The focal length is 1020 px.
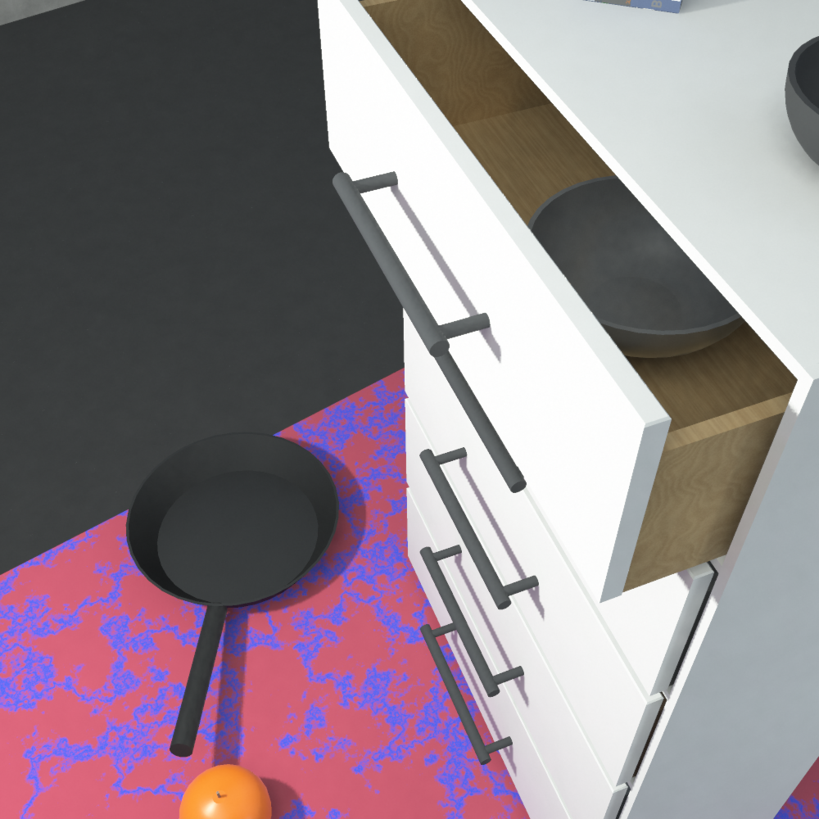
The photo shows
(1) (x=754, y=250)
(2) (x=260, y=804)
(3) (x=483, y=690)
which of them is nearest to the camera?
(1) (x=754, y=250)

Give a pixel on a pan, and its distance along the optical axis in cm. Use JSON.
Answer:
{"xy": [228, 536], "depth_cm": 117.8}

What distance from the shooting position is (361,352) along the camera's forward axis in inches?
89.75

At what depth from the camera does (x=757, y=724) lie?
2.246 ft

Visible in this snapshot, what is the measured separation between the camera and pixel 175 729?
0.957 meters

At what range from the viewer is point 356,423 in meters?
1.296

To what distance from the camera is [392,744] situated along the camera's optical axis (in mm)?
1016

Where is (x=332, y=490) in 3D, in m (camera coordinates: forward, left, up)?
(1.171, 0.088, -0.094)

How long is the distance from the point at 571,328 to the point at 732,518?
130 mm

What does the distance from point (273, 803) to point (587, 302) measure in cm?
62.6

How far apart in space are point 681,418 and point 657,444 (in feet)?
0.544

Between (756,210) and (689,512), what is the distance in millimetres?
138

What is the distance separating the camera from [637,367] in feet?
1.890

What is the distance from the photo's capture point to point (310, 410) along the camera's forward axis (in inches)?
85.29

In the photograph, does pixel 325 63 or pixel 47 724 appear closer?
pixel 325 63

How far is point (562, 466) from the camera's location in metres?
0.471

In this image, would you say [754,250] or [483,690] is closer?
[754,250]

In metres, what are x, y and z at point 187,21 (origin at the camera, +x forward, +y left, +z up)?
(3.273, 0.714, 1.250)
